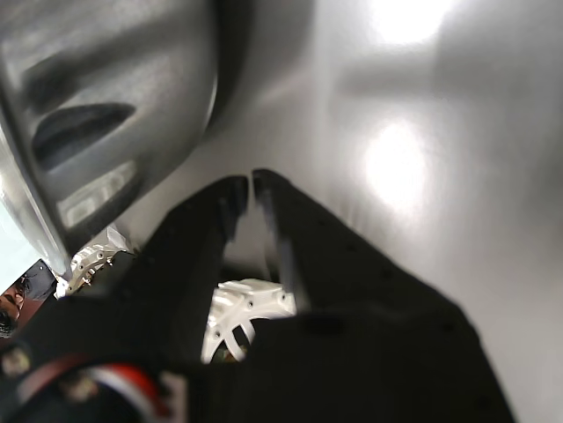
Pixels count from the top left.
Could you work out the distance between the spot at pixel <354, 189> and the spot at pixel <473, 289> in inches?

Roughly 2.8 inches.

What's the spatial distance between the spot at pixel <520, 346> and the spot at pixel <448, 26> in inches?

That's roughly 5.8 inches.

From the camera's point of view, is the spot at pixel <448, 26> or the spot at pixel <354, 189> farther away?

It's the spot at pixel <354, 189>.

